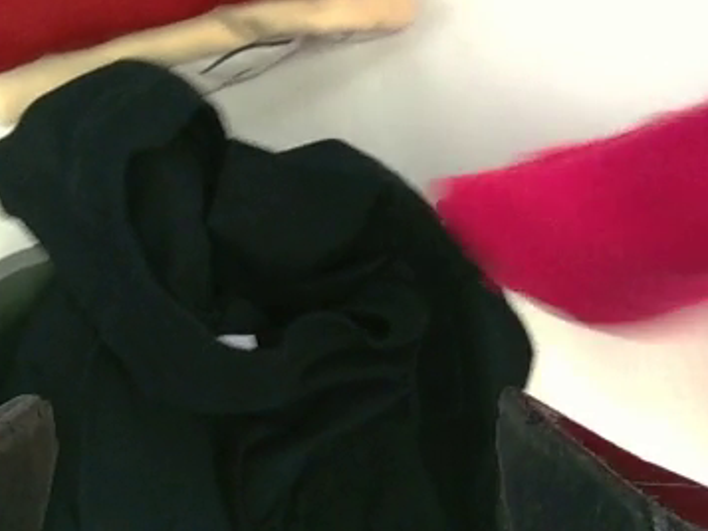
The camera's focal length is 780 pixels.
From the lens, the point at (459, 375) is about 32.3 cm away.
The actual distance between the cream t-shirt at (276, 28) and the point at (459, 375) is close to 18.1 cm.
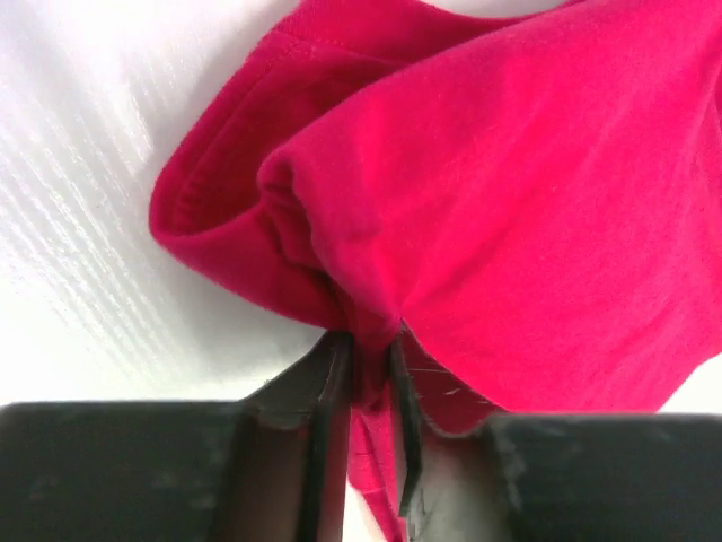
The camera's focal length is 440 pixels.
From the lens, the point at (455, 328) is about 15.3 cm away.
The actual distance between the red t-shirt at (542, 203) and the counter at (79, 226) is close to 13.6 cm.
